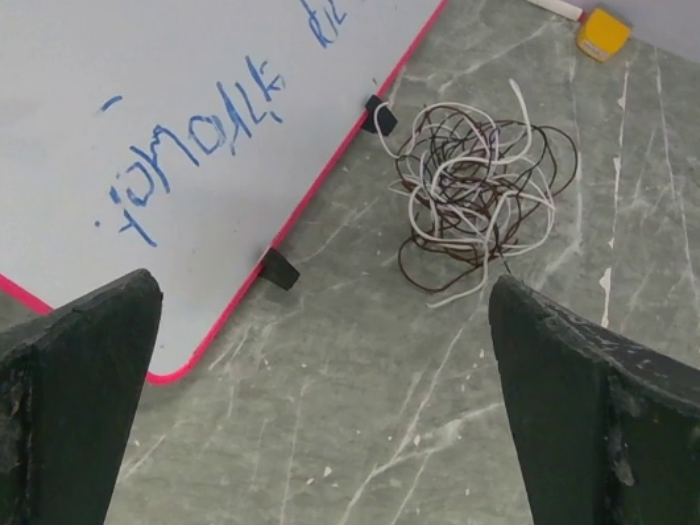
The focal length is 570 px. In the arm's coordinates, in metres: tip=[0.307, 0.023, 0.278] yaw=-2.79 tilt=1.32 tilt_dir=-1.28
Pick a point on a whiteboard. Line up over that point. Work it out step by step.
Whiteboard: at (52, 53)
Where the gripper would land: (246, 397)
Error right in the picture ≈ -0.112 m
Error up in the picture ≈ 0.126 m
Picture right, in the arm's axes = (cos(yaw), sin(yaw)) = (cos(-2.79), sin(-2.79)) = (-0.939, -0.344)
Picture up, in the arm's axes = (-sin(yaw), cos(yaw)) = (0.344, -0.939)
Move = error right × picture right + error up × picture up = -0.112 × (-0.939, -0.344) + 0.126 × (0.344, -0.939) = (0.149, -0.080) m
Target = tip + move = (0.307, 0.023) + (0.149, -0.080) = (0.456, -0.057) m
Distance to move = √(0.149² + (-0.080)²) = 0.169 m
Lined up before the move (within 0.02 m)? 0.169 ≥ 0.02, so no
